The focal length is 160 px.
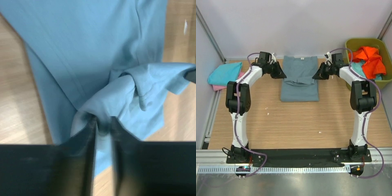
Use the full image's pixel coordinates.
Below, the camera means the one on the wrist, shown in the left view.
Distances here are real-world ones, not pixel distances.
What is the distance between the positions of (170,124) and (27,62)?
1.413 feet

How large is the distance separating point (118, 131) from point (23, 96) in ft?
0.426

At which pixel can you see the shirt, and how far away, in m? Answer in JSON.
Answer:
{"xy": [92, 49], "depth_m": 0.217}

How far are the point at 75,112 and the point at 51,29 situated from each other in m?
0.109

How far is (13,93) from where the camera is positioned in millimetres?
178

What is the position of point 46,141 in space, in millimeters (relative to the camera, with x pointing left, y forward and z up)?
(69, 220, -59)

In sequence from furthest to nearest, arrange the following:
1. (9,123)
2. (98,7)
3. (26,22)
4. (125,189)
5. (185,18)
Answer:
1. (185,18)
2. (98,7)
3. (9,123)
4. (26,22)
5. (125,189)

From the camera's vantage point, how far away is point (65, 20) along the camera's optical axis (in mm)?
184

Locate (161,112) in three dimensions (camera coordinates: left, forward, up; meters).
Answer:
(-0.147, 0.363, -0.034)

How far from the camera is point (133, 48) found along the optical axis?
0.867ft

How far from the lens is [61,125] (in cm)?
21.7

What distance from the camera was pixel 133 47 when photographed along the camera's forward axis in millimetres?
264

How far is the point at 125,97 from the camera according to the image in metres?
0.202

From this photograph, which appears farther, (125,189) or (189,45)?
(189,45)

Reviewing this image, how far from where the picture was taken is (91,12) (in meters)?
0.202

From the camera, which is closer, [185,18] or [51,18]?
[51,18]

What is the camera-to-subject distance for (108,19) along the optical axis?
0.223 metres

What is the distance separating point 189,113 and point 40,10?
56.3cm
